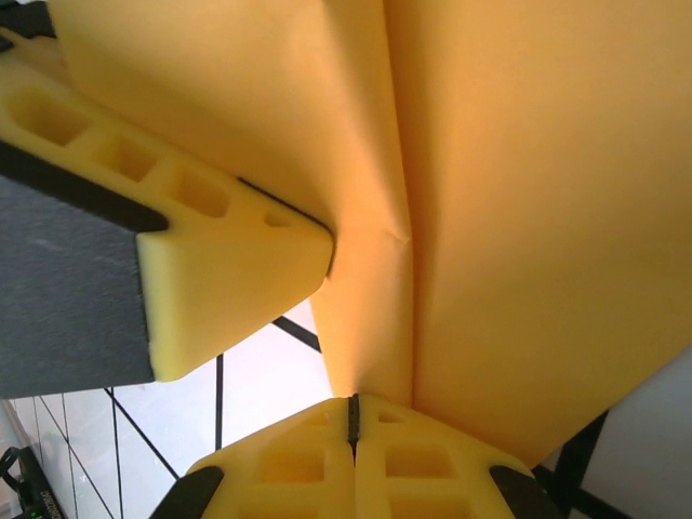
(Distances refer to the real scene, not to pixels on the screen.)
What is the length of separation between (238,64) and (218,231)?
1.02 inches

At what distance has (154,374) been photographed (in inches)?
3.00

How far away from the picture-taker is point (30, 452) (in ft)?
1.46

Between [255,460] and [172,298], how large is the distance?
2.8 centimetres

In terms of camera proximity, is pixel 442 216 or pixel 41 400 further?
pixel 41 400

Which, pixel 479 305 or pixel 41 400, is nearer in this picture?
pixel 479 305

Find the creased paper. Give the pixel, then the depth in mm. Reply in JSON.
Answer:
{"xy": [520, 215], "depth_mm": 65}

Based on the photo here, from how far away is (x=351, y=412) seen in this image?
0.08 meters

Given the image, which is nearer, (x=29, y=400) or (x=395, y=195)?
(x=395, y=195)

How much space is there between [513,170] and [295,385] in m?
0.08

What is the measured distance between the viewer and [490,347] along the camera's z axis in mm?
73

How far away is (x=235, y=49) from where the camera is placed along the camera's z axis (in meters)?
0.06

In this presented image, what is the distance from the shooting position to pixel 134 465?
217 millimetres

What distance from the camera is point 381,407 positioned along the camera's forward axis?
0.270ft

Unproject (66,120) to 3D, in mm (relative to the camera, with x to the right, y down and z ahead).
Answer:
(-43, -22, 66)

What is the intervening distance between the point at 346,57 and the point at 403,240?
3.1 cm

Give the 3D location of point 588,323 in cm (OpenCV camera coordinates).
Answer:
(3.5, 0.9, 6.2)

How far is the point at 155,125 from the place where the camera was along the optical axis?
0.235 feet
